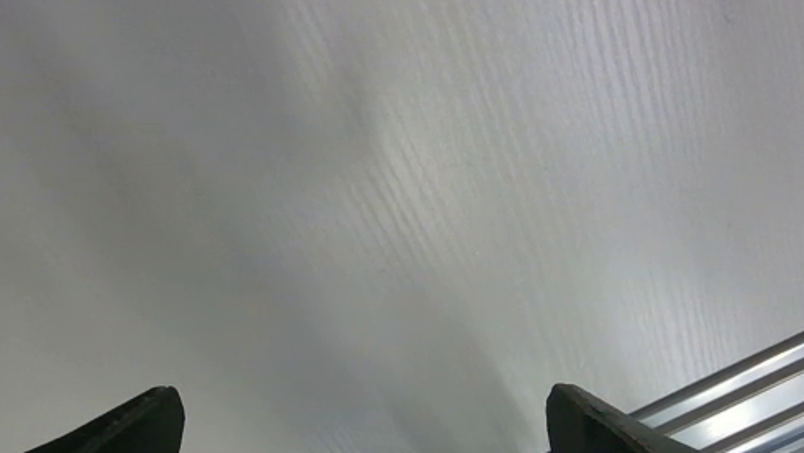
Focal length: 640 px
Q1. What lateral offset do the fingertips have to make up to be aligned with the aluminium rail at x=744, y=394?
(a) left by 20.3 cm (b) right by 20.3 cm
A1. (b) right by 20.3 cm

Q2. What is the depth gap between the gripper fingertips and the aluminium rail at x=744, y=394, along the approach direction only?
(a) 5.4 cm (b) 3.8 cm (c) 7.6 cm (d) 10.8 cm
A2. (d) 10.8 cm

